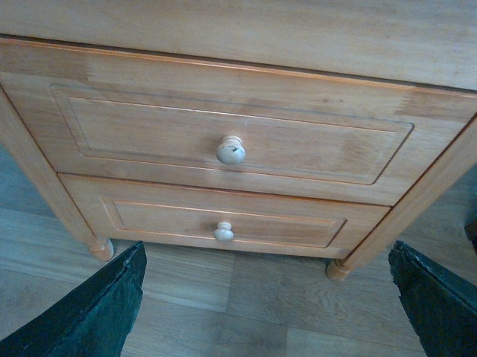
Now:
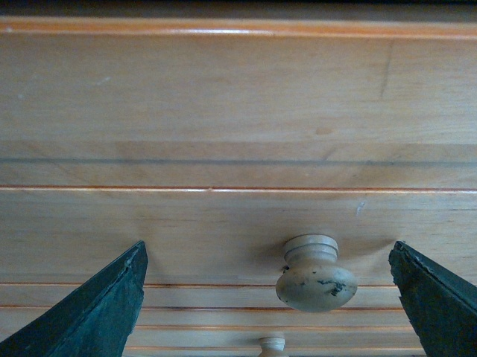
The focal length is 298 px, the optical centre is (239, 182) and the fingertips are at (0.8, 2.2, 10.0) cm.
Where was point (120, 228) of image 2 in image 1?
[160, 125]
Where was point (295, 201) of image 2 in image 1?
[223, 117]
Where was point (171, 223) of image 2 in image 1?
[180, 124]
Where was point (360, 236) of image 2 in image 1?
[249, 137]
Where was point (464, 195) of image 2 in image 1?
[279, 121]
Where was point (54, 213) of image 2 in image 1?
[137, 115]
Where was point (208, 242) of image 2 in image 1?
[193, 135]
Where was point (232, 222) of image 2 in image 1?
[202, 125]
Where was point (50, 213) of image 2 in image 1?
[136, 115]
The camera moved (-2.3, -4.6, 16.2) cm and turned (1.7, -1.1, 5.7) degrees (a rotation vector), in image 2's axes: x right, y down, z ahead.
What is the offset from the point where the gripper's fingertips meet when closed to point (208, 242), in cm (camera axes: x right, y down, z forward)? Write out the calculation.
Same point in image 1: (193, 135)
Lens distortion: small
With the camera's turn undone = (193, 135) rotated by (-1.7, 1.1, -5.7) degrees = (195, 149)
Parallax in y = 149 - 242 = -93 px
Pixels from centre = 149 - 182 = -33 px
Depth = (focal length · move down - pixels from centre · move ahead) / parallax = (298 · (-4.6) - (-33) · 16.2) / (-93) = (-1370.8 - (-534.6)) / (-93) = -836.2 / (-93) = 9.0 cm
Right of the camera = (x - centre x) · depth / focal length = (208 - 239) · 9.0 / 298 = -0.9 cm
Down from the camera = (y - centre y) · depth / focal length = (242 - 182) · 9.0 / 298 = 1.8 cm
Offset = (right, down, depth) - fingertips = (-0.9, 1.8, 9.0) - (0.8, 2.2, 10.0) = (-1.7, -0.4, -1.0) cm
Between the fingers? yes
